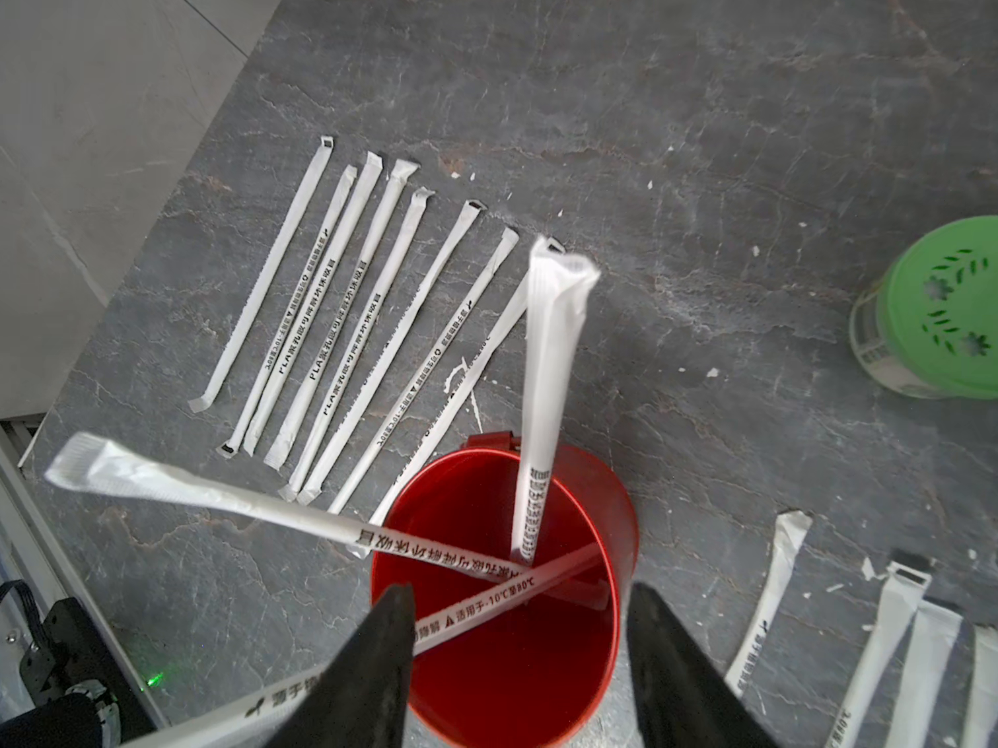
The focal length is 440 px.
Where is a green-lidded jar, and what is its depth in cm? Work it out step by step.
Location: (985, 305)
Endpoints: (980, 216), (980, 399)
Span in the image = 399 - 216 = 183 px
Real span ≈ 6.9 cm
Depth = focal length * real span / span in the image = 440 * 6.9 / 183 = 16.6 cm
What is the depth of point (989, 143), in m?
0.227
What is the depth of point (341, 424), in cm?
31.1
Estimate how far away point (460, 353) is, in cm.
29.7
